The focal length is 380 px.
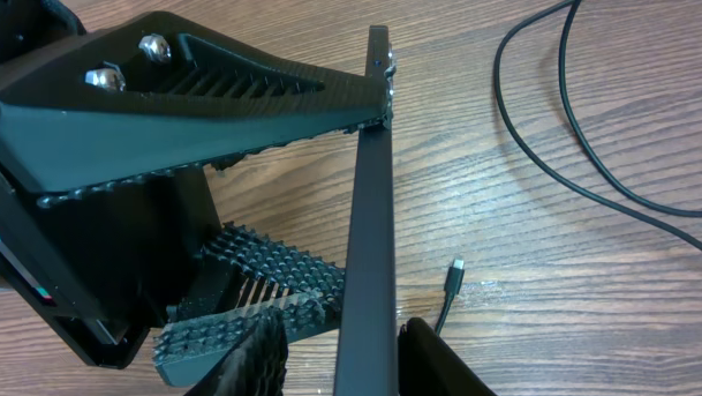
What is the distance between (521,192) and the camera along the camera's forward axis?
1.002ft

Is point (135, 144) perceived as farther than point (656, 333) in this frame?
No

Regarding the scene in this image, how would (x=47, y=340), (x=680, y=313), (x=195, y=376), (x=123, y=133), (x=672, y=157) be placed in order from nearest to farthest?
(x=123, y=133) < (x=195, y=376) < (x=680, y=313) < (x=672, y=157) < (x=47, y=340)

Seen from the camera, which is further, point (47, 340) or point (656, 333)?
point (47, 340)

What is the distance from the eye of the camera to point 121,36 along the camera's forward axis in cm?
9.5

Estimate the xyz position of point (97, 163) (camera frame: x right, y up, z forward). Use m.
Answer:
(-0.051, 0.007, 0.075)

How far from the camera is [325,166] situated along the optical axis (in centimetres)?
35.0

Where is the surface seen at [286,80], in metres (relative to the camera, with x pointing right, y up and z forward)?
(-0.017, 0.031, 0.099)

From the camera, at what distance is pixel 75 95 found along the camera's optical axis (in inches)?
2.81

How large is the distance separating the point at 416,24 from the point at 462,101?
9.2cm

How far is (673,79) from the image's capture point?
0.972 ft

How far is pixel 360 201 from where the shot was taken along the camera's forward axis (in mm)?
86

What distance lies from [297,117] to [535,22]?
0.336 m

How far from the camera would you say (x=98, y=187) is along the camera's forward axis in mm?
80

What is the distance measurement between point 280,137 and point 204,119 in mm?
16

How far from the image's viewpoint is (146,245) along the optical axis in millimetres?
126

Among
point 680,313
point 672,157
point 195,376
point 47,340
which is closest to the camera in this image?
point 195,376

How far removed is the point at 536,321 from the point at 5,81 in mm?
319

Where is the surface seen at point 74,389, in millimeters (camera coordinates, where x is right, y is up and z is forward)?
(-270, -187, 360)

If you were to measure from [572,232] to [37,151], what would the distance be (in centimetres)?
32.2

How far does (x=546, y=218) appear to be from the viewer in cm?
29.7

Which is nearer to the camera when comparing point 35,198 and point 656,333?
point 35,198

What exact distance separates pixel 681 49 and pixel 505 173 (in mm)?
171
